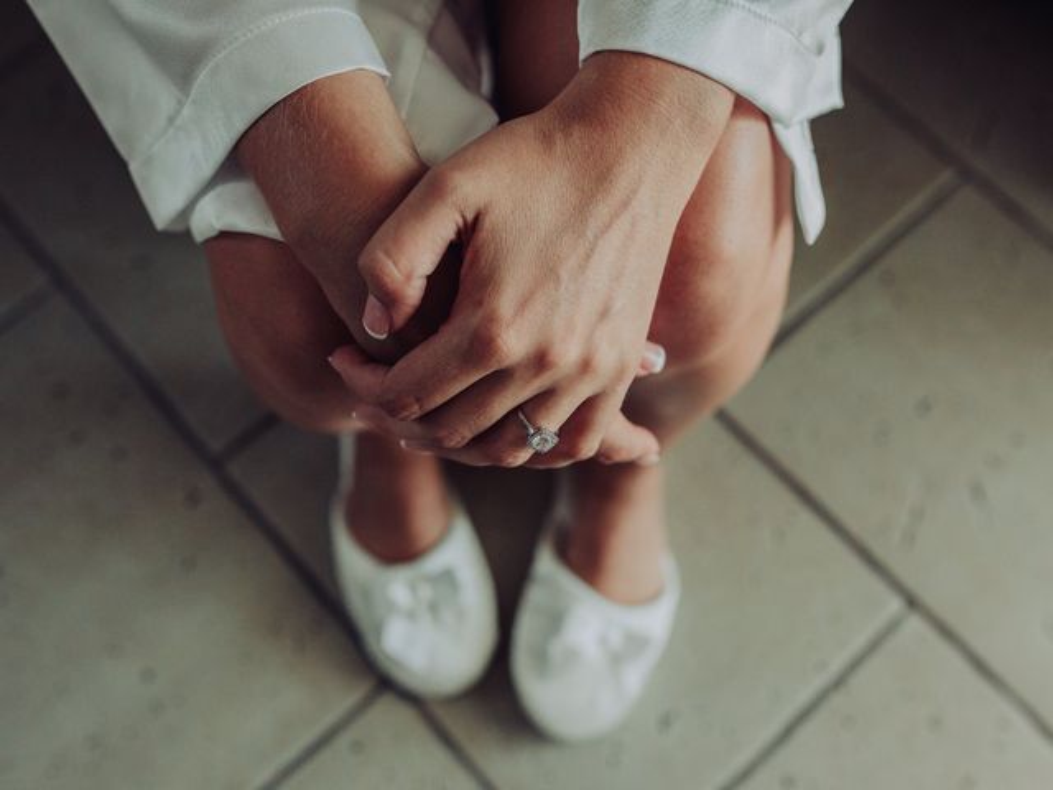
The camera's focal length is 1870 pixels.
<question>Could you estimate how far the white ballet flat at 418,601 is from the camera? Answer in a sentence.</question>
<answer>In this image, the depth of the white ballet flat at 418,601 is roughly 1002 millimetres.</answer>
<question>Out of the shoe bow at 418,616 and the surface at 119,84, which is closer in? Answer in a sentence.</question>
<answer>Of the shoe bow at 418,616 and the surface at 119,84, the camera is closer to the surface at 119,84.</answer>
<question>Relative to the camera, is the surface at 308,570 nearer than the surface at 542,402? Reply YES or NO.</question>
<answer>NO</answer>
<question>What depth does the camera see the surface at 660,53 at? Answer in a sentence.</question>
<answer>The surface at 660,53 has a depth from the camera of 762 millimetres.</answer>
<question>Please compute the straight-line distance between the shoe bow at 418,616 and the white ballet flat at 418,601. Reply in plain English.</question>
<answer>Straight-line distance, the shoe bow at 418,616 to the white ballet flat at 418,601: 8 millimetres.</answer>
